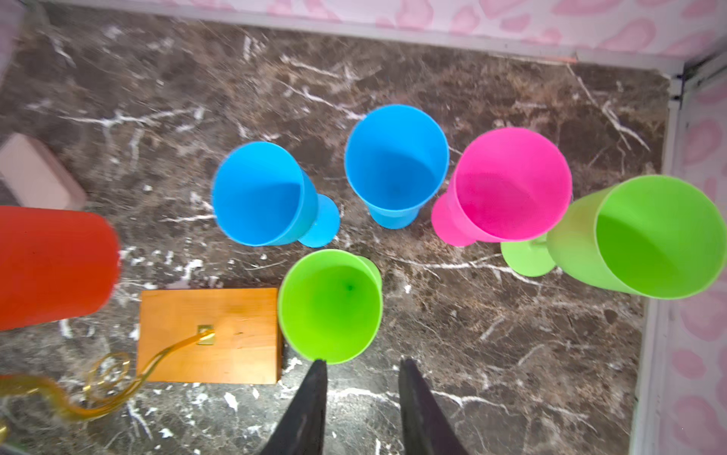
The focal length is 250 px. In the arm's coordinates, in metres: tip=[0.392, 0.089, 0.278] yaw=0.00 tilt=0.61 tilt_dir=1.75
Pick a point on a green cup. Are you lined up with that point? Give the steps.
Green cup: at (640, 237)
Where the gripper would land, going straight down: (375, 315)
Gap right in the picture: about 0.224 m
Gap up in the picture: about 0.057 m
Picture right, in the arm's axes = (cos(yaw), sin(yaw)) = (cos(0.00), sin(0.00)) = (1.000, 0.000)
Picture up, in the arm's axes = (-sin(yaw), cos(yaw)) = (0.000, 1.000)
Move = gap right * picture right + gap up * picture up = 0.224 * (1.000, 0.000) + 0.057 * (0.000, 1.000) = (0.224, 0.057) m
Target = tip + move = (0.392, 0.089) + (0.224, 0.057) = (0.616, 0.146) m
Distance to move = sqrt(0.224^2 + 0.057^2) = 0.231 m
Lined up (within 0.02 m)? 0.231 >= 0.02, so no
